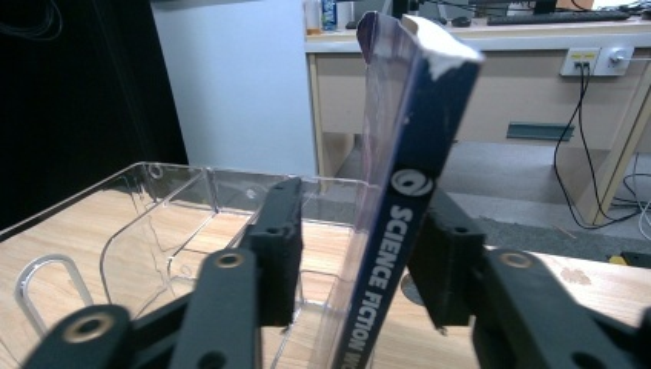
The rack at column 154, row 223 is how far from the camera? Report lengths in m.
Roughly 0.272 meters
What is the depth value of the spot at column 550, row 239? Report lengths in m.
Roughly 1.324 meters
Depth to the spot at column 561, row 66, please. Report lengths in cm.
Roughly 114.5 centimeters
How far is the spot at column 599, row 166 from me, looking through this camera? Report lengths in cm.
Roughly 130.5 centimeters
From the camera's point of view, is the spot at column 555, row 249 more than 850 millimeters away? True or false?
True
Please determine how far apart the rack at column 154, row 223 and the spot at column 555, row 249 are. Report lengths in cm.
Roughly 145.0 centimeters
